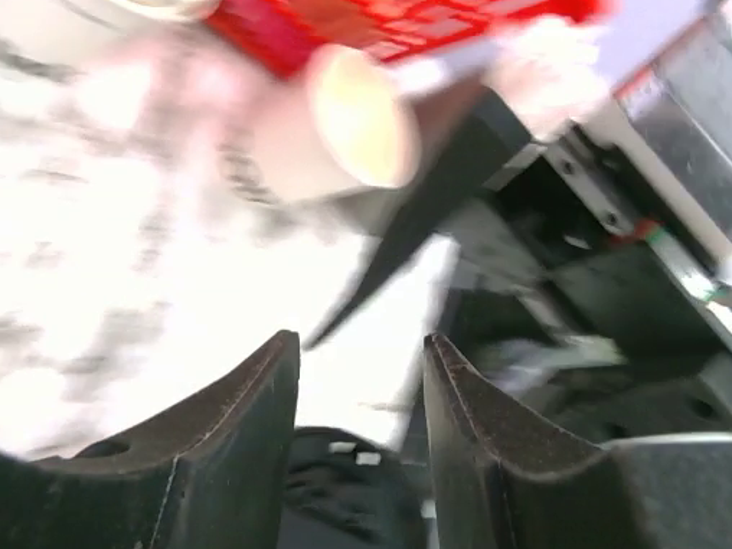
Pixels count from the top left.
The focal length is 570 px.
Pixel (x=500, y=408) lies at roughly 9 cm from the camera.
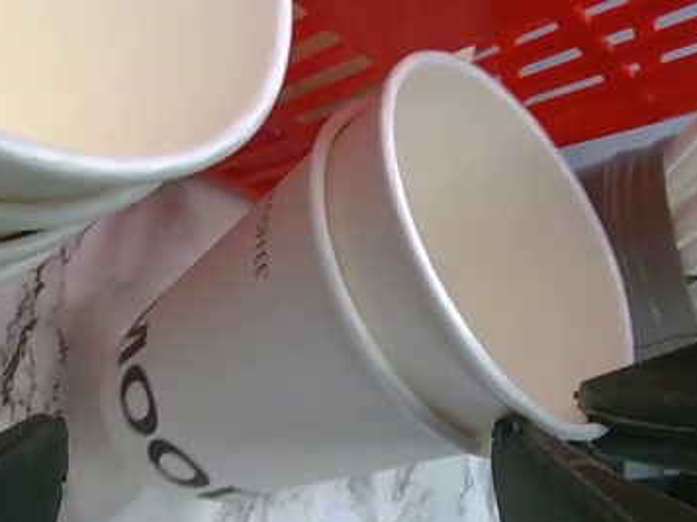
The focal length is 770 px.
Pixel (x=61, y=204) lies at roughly 9 cm from the camera.
